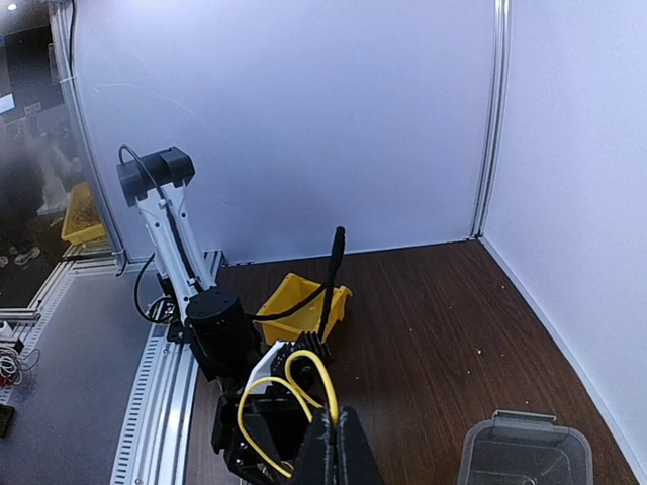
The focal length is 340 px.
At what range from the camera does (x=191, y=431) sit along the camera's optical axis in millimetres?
468

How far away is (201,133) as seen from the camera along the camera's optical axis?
0.717 metres

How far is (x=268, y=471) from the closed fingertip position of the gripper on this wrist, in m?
0.201

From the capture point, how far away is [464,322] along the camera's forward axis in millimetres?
649

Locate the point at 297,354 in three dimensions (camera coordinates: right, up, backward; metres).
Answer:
(-0.021, -0.078, -0.225)

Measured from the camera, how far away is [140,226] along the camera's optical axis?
2.662 feet

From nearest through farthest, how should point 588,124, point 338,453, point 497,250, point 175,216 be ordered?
point 338,453 → point 175,216 → point 588,124 → point 497,250

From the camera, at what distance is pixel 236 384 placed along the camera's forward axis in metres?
0.312

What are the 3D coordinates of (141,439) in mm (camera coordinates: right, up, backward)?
(-311, -329, -444)

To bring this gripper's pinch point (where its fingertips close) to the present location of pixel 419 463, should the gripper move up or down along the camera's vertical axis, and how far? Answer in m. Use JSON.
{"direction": "down", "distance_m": 0.273}

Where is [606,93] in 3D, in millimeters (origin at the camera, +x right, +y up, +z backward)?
(468, 248, -409)

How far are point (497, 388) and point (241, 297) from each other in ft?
1.830

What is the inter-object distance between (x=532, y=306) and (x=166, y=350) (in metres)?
0.784

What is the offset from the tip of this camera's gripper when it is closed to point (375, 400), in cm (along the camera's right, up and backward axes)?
(7.5, -20.8, -42.7)

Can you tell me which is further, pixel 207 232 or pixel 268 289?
pixel 207 232

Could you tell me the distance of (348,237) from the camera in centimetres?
91.6

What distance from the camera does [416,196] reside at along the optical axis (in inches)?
34.28

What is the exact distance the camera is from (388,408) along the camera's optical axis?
50.5 centimetres

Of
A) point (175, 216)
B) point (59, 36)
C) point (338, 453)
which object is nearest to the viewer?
point (338, 453)

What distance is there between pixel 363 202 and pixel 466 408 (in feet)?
1.796

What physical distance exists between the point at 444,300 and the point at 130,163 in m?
0.638

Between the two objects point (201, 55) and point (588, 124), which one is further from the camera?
point (201, 55)

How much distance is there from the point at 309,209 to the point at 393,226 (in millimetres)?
233

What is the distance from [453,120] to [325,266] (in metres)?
0.477

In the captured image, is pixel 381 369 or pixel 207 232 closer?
pixel 381 369

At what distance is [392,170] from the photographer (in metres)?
0.822

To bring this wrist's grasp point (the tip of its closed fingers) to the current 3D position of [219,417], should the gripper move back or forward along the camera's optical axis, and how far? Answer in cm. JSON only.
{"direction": "forward", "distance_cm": 16.4}
